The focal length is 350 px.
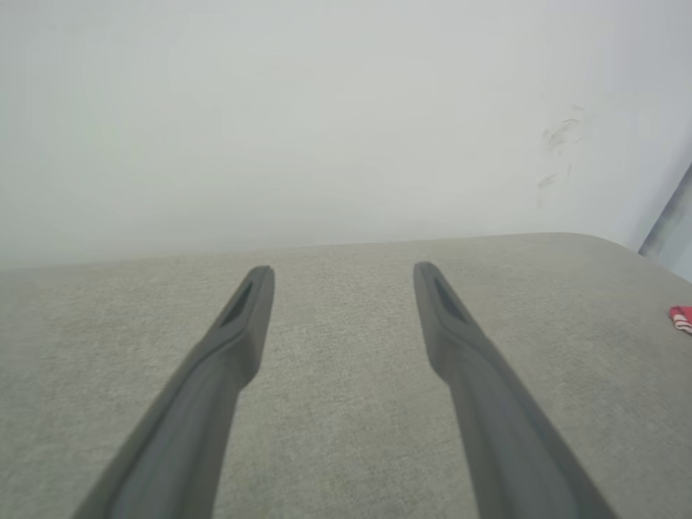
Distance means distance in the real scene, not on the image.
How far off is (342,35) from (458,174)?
30.2 centimetres

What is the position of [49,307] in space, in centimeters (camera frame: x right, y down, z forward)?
(-21.8, 3.5, 26.3)

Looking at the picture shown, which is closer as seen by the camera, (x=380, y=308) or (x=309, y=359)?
(x=309, y=359)

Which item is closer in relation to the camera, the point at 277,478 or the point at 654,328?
the point at 277,478

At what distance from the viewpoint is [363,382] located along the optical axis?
22.7 cm

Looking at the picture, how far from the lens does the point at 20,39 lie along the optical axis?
0.343 metres

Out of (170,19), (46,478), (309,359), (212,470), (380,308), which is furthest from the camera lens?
(170,19)

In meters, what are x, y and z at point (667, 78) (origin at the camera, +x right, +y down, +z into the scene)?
(0.651, -0.366, 0.651)

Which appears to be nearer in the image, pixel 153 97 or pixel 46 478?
pixel 46 478

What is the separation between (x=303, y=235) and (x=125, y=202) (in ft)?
0.803

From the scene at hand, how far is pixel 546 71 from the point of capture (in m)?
0.560

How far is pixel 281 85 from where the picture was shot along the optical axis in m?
0.446

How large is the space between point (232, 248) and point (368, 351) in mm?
353

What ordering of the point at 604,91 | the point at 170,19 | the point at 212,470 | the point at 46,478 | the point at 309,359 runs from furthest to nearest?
the point at 604,91 → the point at 170,19 → the point at 309,359 → the point at 46,478 → the point at 212,470

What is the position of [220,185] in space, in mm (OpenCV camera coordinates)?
(-172, -102, 487)

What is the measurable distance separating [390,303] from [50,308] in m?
0.258

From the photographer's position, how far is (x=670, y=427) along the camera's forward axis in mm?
221

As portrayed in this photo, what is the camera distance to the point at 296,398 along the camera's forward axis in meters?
0.212

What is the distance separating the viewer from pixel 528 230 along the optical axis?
750mm

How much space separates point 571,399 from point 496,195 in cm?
50.8

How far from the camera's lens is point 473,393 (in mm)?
67

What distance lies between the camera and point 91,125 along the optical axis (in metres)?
0.404

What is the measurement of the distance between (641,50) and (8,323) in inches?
37.78
